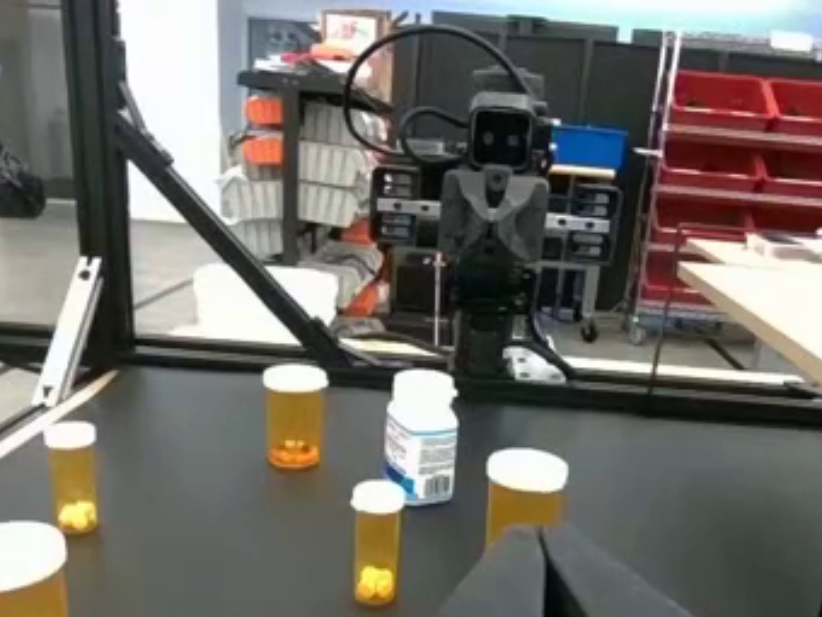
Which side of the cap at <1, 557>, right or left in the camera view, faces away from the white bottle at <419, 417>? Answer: left
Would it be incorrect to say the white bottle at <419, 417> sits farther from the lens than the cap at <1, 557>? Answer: no
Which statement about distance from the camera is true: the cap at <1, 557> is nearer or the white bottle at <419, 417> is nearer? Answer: the cap is nearer
